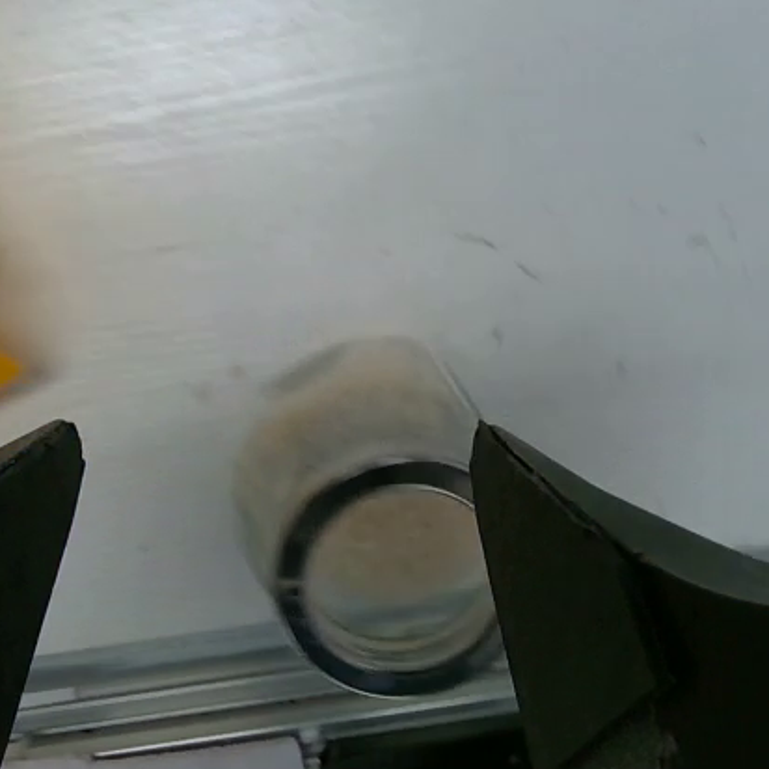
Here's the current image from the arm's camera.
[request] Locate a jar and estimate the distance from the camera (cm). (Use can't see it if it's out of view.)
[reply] column 390, row 537, 19.7 cm
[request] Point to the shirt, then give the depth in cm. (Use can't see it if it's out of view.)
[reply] can't see it
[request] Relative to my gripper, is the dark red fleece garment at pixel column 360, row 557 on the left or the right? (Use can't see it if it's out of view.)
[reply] can't see it
